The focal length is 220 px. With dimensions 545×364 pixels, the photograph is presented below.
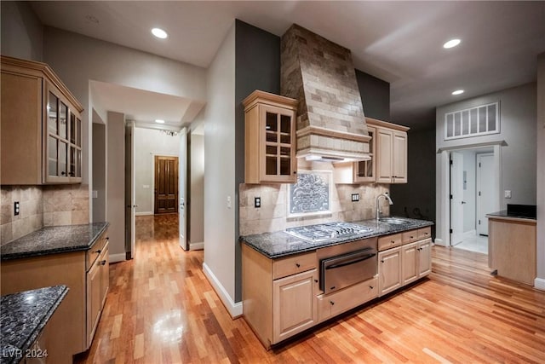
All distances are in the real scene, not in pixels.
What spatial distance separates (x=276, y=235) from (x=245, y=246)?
0.34 m

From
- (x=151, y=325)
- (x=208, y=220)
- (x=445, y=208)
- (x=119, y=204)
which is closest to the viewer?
(x=151, y=325)

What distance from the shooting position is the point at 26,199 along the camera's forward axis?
211 cm

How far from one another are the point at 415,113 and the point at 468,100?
44.9 inches

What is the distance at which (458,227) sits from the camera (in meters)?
5.13

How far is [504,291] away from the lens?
2943mm

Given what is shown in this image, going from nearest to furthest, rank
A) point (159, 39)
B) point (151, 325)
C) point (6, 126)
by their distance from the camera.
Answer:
point (6, 126), point (151, 325), point (159, 39)

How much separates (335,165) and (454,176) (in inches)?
142

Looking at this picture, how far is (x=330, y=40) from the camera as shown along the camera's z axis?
2.68 m

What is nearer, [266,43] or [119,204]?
[266,43]

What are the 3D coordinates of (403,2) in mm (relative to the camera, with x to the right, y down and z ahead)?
(1212, -1667, 2086)

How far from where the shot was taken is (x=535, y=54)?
2928 mm

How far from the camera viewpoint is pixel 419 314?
241cm

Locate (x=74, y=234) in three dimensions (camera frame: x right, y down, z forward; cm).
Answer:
(-187, 50, 212)

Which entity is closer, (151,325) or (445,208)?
(151,325)

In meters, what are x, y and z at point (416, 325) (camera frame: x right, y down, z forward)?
(1.43, 1.42, 2.23)

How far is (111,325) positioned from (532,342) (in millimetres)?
3924

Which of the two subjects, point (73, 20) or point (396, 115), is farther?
point (396, 115)

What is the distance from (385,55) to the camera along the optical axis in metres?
2.99

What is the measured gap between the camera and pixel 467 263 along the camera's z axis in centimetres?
392

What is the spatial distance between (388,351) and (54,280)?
2.72 meters

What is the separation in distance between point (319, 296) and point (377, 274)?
0.90m

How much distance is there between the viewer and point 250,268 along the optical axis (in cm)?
221
